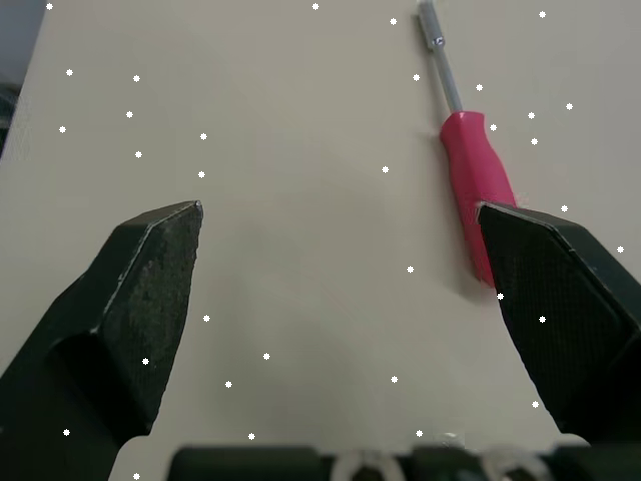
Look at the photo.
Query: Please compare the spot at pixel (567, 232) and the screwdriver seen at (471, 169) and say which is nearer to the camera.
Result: Pretty sure it's the spot at pixel (567, 232).
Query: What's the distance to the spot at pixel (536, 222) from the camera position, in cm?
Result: I'd estimate 7.3 centimeters.
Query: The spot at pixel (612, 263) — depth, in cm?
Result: Roughly 6.2 centimeters.
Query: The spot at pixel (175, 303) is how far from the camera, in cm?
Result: Its depth is about 7.9 centimeters.
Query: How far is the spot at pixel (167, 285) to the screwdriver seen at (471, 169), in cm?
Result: ~15.0 centimeters
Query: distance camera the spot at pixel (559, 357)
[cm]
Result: That's 6.7 centimeters.
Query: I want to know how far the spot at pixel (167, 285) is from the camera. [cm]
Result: Looks like 7.5 centimeters.
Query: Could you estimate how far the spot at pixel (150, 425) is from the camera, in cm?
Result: That's 6.7 centimeters.
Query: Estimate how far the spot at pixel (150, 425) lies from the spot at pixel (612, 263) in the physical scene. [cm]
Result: Straight line: 8.1 centimeters.
